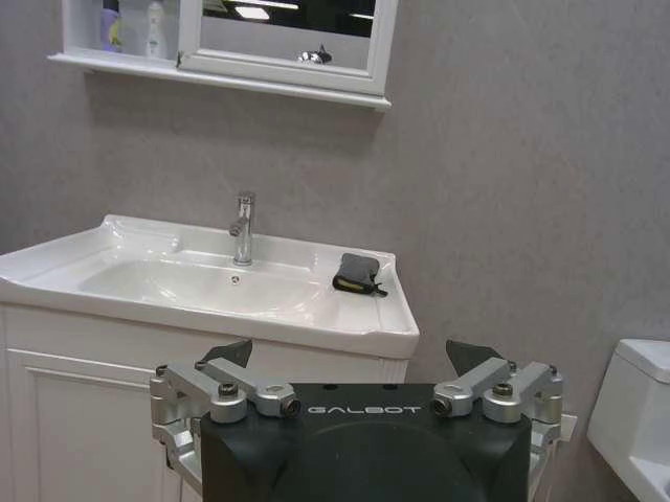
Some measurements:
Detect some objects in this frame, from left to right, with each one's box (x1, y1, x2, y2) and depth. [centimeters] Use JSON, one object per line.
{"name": "white sink", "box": [0, 215, 419, 359], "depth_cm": 99.1}
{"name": "white bathroom cabinet", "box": [0, 304, 406, 502], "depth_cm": 73.1}
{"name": "white bathroom cabinet", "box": [49, 0, 398, 111], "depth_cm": 89.6}
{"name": "white mirror cabinet", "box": [49, 0, 398, 111], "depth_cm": 92.8}
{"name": "purple bottle", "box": [100, 0, 121, 52], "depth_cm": 91.3}
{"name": "white bottle", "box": [146, 0, 168, 59], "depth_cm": 93.2}
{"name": "chrome faucet", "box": [229, 191, 255, 267], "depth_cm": 100.2}
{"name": "gray folded cloth", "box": [333, 253, 387, 297], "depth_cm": 95.5}
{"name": "white toilet", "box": [588, 340, 670, 502], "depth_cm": 99.8}

